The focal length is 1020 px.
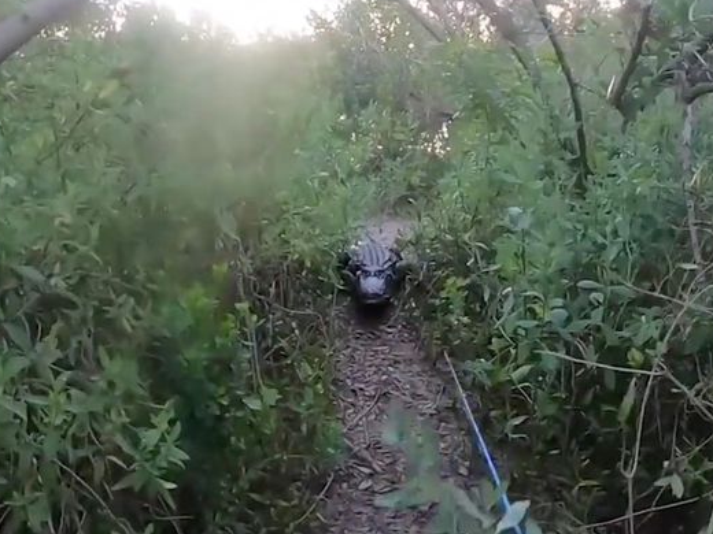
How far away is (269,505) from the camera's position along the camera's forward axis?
12.3 feet

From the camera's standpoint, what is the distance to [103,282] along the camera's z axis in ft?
8.36

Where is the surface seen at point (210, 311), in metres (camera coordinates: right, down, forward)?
(-0.44, 0.13, 3.08)

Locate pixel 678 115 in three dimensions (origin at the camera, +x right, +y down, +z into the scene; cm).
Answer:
(102, -48, 324)

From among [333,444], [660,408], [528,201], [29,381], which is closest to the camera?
[29,381]

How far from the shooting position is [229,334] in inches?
131

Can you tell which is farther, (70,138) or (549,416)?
(549,416)

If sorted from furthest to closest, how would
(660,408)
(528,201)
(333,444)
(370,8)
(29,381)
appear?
(370,8), (333,444), (528,201), (660,408), (29,381)

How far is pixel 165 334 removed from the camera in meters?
2.80

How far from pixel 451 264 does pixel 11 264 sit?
4.10 metres

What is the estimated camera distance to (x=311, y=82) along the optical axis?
374 centimetres

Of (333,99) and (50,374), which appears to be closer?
(50,374)

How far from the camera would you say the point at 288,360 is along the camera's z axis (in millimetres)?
4223

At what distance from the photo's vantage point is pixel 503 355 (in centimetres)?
374

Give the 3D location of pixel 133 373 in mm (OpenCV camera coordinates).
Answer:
(-531, 253, 2431)

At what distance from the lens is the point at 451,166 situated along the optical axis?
21.3 ft

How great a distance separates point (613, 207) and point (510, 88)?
115 centimetres

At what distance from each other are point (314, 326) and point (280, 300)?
55cm

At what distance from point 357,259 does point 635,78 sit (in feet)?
12.8

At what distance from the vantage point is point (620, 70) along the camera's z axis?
3.78 meters

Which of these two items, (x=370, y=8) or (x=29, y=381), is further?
(x=370, y=8)

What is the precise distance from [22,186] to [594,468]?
189cm

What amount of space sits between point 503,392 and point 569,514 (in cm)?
90
